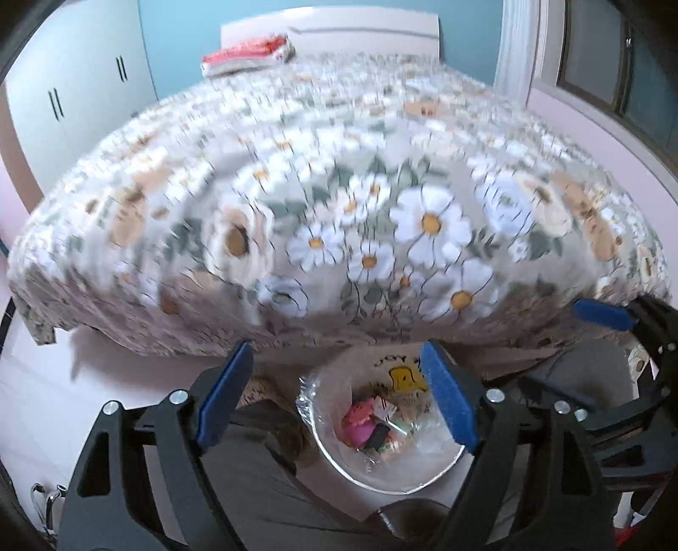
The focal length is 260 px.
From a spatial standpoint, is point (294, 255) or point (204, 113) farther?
point (204, 113)

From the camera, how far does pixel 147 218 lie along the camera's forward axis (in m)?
0.235

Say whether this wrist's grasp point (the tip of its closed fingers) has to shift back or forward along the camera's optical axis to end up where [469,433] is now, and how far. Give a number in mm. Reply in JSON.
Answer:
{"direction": "back", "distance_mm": 69}

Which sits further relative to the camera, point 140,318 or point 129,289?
point 140,318

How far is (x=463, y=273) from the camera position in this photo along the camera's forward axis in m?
0.216

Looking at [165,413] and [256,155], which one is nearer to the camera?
[165,413]

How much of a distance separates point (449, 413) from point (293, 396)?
612 millimetres

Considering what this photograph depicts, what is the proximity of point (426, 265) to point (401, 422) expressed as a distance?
464 millimetres

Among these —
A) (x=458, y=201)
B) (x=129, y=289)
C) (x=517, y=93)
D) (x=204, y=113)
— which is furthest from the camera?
(x=517, y=93)

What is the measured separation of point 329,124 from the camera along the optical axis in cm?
31.2

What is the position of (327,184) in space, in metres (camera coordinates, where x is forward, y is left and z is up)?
(0.233, 0.008, 0.088)

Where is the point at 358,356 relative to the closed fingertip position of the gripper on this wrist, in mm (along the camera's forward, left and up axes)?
(276, -36, -92)

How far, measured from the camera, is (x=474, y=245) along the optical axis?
0.688ft

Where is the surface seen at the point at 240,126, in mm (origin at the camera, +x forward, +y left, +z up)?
(349, 154, 244)

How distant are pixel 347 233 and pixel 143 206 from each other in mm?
246

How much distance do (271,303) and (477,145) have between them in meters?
0.327

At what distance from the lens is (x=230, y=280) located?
0.237 metres

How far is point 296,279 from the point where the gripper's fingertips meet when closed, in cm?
11.4

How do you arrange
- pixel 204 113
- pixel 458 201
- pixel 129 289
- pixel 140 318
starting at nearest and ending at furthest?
pixel 458 201 < pixel 129 289 < pixel 140 318 < pixel 204 113

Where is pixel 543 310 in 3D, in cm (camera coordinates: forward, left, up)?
(22.6, -23.8, -3.7)

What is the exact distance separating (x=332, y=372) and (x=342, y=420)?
222 millimetres

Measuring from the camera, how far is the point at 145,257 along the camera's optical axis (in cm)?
23.2

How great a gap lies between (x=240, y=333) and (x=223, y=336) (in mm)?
42

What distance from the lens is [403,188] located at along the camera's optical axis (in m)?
0.221

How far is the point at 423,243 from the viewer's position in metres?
0.216

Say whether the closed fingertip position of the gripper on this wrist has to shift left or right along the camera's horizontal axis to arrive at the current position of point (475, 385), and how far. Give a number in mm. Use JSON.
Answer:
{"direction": "right", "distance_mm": 51}

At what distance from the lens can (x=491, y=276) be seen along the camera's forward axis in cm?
21.2
